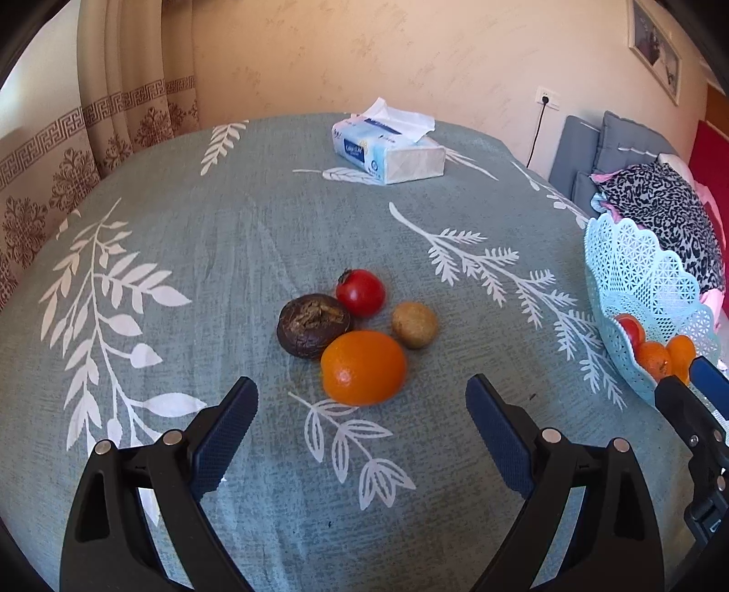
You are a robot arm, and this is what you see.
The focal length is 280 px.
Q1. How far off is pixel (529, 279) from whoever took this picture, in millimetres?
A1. 209 millimetres.

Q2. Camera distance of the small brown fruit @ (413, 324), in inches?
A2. 5.9 inches.

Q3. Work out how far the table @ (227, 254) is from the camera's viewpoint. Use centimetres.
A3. 20.4 centimetres.

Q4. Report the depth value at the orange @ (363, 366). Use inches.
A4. 4.8 inches.

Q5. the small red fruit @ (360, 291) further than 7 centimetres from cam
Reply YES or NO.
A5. YES.

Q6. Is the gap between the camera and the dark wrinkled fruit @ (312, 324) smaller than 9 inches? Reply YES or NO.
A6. YES.

